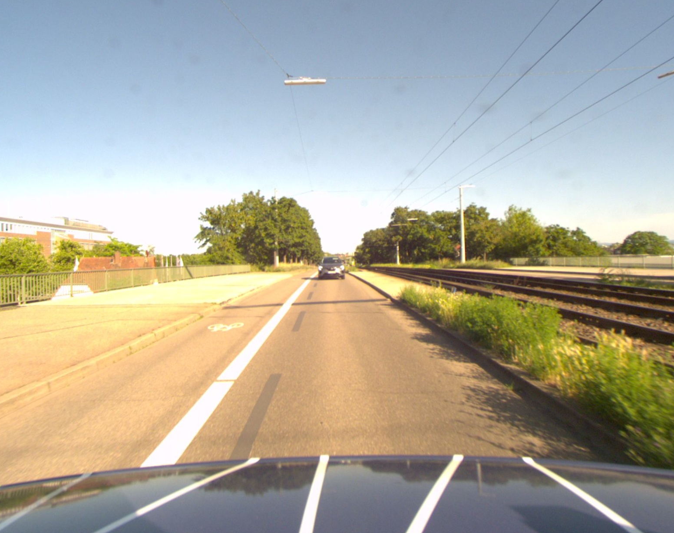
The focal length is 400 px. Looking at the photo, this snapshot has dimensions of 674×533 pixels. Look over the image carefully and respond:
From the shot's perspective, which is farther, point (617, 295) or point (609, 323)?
point (617, 295)

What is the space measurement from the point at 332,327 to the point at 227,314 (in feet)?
14.2

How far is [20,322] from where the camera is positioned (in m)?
9.54

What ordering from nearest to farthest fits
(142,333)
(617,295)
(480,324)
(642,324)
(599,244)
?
1. (480,324)
2. (642,324)
3. (142,333)
4. (617,295)
5. (599,244)

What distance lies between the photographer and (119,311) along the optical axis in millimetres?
11424

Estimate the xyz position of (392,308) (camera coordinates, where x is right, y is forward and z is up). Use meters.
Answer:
(1.67, 12.17, -1.25)

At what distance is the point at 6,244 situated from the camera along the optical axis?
67913 millimetres

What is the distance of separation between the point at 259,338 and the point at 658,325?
7.37m

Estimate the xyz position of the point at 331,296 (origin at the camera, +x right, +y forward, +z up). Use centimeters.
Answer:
(-25, 1610, -118)

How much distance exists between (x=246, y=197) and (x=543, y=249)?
41580 mm

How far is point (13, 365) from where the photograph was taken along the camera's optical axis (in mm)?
5918

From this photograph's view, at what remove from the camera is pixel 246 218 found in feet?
182

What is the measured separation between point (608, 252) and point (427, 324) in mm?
42147

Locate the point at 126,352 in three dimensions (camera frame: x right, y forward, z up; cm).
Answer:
(-374, 695, -151)

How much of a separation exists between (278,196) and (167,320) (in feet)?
146

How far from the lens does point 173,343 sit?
8.16 meters

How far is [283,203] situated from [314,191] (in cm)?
2362

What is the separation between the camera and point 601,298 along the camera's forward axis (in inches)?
437

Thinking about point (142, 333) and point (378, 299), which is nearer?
point (142, 333)

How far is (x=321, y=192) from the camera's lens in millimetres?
40334

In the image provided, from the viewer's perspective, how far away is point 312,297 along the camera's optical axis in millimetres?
15517

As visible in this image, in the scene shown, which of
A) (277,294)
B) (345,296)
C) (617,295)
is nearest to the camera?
(617,295)

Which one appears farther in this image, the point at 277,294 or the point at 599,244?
the point at 599,244
